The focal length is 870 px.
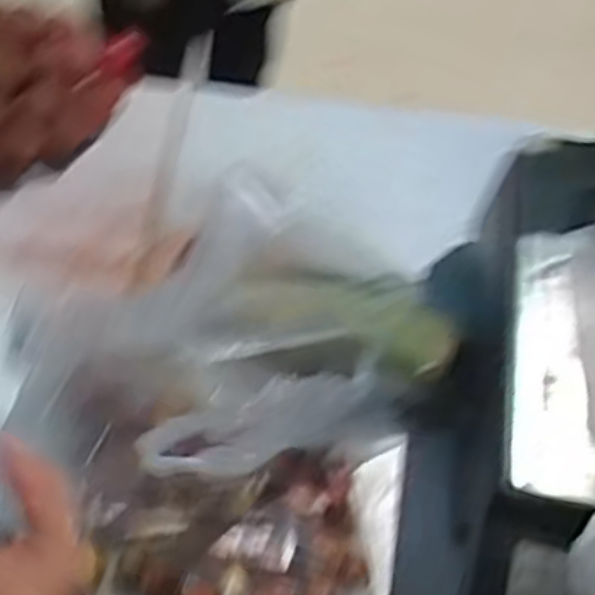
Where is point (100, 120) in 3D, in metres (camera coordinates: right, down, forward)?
(-0.195, -0.175, 0.844)

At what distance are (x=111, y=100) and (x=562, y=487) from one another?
1.760 feet

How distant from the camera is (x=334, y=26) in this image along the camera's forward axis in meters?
2.00

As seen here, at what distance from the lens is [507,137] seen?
2.736 feet

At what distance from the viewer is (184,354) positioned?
58.6cm

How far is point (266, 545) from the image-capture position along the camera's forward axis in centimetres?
60.8

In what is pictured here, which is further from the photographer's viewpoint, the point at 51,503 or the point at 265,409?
the point at 265,409

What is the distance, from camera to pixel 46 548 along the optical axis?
29.5cm

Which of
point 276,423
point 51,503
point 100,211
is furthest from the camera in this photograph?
point 100,211

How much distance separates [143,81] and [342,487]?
0.45 metres

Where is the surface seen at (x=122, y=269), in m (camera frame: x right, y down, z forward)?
(-0.163, -0.026, 0.796)

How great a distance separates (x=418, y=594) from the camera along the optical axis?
0.70 m

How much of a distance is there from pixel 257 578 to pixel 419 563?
0.504 ft

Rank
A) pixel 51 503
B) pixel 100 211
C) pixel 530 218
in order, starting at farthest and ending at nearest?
pixel 100 211 → pixel 530 218 → pixel 51 503

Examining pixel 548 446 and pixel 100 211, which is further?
pixel 100 211

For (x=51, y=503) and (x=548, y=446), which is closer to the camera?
(x=51, y=503)

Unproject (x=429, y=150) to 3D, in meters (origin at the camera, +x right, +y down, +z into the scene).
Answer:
(0.119, -0.137, 0.848)

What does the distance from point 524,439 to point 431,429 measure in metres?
0.14

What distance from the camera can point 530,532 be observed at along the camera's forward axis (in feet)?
1.95

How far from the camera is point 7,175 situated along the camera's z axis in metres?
0.80

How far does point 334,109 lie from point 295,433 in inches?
15.66

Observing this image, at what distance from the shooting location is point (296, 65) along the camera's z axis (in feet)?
7.08

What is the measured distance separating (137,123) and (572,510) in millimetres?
521
